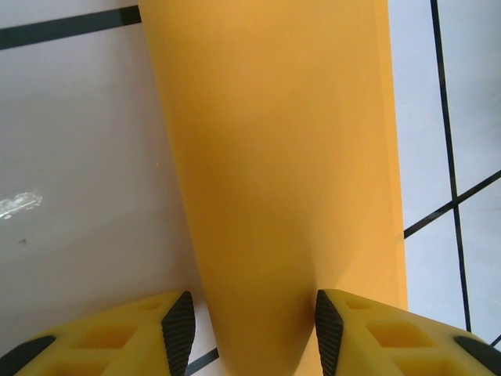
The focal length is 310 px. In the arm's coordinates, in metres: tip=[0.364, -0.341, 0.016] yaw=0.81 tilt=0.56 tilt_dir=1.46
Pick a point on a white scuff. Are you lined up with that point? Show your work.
White scuff: pixel (25, 201)
Spot straight below the gripper: (251, 300)
Gap right in the image: about -0.056 m
Gap up in the image: about 0.033 m
Image right, in the arm's axes = (cos(yaw), sin(yaw)) = (cos(0.81), sin(0.81)) = (0.689, 0.724)
Image up, in the arm's axes = (-sin(yaw), cos(yaw)) = (-0.724, 0.689)
Move = gap right * image right + gap up * image up = -0.056 * (0.689, 0.724) + 0.033 * (-0.724, 0.689) = (-0.062, -0.018) m
New position = tip + move = (0.364, -0.341) + (-0.062, -0.018) = (0.302, -0.359) m
Distance to move = sqrt((-0.062)^2 + (-0.018)^2) = 0.065 m
Lined up (within 0.02 m)? 0.065 >= 0.02, so no
